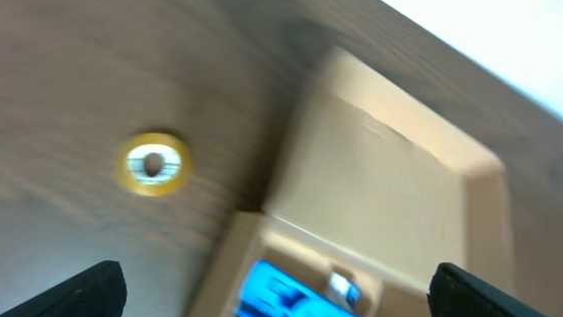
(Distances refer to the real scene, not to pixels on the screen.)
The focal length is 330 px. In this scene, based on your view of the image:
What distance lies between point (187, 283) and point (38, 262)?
0.389 feet

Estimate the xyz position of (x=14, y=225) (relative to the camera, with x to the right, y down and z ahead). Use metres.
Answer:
(-0.209, 0.052, 0.250)

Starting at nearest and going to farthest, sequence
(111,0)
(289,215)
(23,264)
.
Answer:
1. (289,215)
2. (23,264)
3. (111,0)

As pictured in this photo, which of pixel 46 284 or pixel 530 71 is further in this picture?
pixel 530 71

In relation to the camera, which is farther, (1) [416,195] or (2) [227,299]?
(1) [416,195]

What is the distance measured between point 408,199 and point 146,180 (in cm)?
22.5

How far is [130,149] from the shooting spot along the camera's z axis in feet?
0.909

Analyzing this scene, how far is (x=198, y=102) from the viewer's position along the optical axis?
0.314m

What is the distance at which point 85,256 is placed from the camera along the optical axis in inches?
10.42

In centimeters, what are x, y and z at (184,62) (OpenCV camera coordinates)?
(-9.3, -9.2, 31.4)

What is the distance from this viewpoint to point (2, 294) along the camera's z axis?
0.794ft

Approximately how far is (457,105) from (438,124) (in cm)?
16.7

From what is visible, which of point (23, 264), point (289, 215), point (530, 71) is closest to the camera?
point (289, 215)

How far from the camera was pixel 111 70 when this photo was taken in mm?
289

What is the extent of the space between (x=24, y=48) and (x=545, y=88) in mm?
634

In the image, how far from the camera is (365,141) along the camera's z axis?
287mm

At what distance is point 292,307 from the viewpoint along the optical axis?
0.962 feet

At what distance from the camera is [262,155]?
0.331 meters

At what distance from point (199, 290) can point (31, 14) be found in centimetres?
27.7

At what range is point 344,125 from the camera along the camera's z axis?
28.2 centimetres

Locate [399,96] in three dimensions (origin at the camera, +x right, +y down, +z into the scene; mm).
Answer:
(101, -53, 284)

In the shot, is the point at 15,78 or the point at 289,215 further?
the point at 15,78

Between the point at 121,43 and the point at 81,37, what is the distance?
0.032 meters
